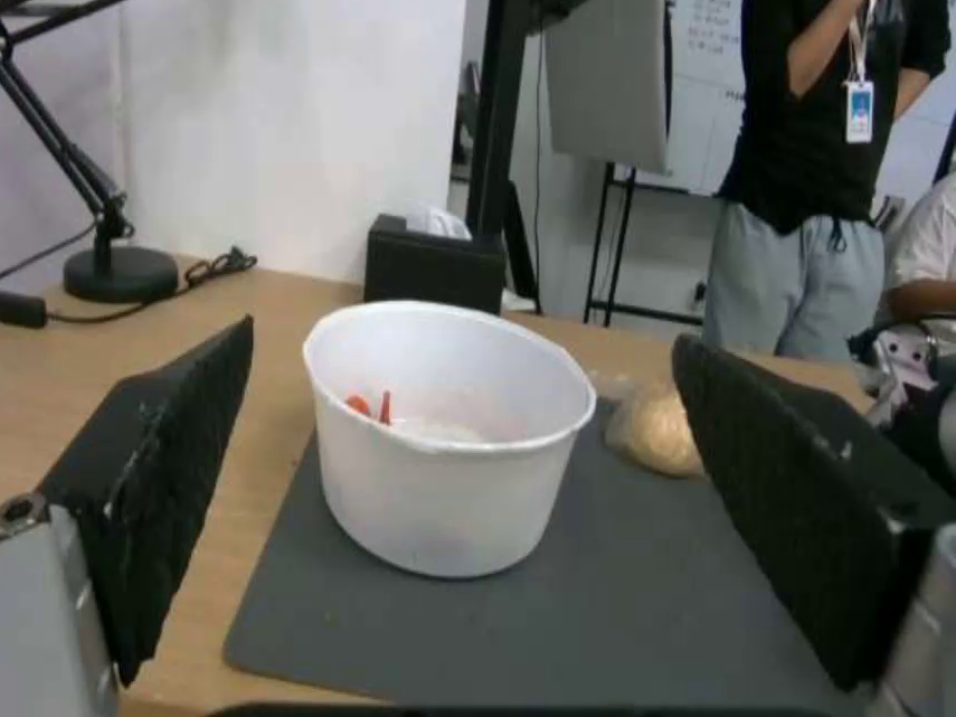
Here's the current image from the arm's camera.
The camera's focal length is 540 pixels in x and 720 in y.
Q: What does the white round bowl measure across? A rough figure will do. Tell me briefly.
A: Looks like 18 centimetres.
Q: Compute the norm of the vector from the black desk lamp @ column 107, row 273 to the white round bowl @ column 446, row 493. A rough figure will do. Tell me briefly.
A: The distance is about 60 centimetres.
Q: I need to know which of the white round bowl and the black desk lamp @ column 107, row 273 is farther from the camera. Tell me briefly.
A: It's the black desk lamp.
